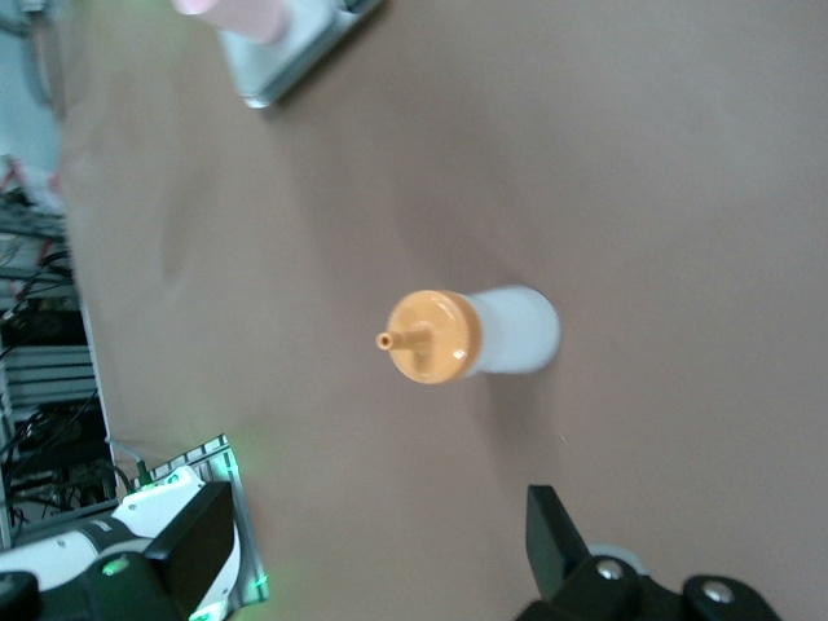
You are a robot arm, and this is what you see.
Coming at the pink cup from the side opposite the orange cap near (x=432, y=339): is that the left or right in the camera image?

Left

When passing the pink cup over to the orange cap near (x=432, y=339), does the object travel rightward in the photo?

Yes

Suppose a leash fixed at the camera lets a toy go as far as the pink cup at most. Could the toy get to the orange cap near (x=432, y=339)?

Yes

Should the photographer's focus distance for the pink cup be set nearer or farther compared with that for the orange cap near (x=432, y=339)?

Farther

